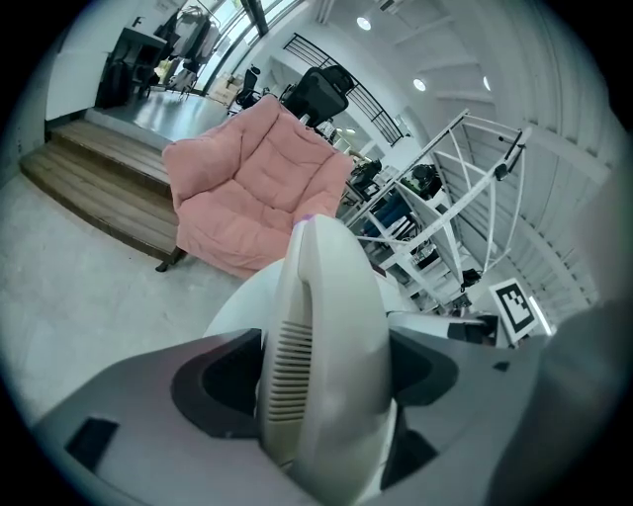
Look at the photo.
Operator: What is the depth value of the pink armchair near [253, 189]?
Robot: The pink armchair near [253, 189] sits about 66.0 centimeters away.
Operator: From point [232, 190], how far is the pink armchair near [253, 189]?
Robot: 12.2 centimeters
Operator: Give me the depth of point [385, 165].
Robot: Maybe 495.2 centimeters.
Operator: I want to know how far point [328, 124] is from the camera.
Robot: It's 353.9 centimeters away.
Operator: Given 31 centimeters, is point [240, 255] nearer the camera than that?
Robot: no
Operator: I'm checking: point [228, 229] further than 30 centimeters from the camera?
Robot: yes
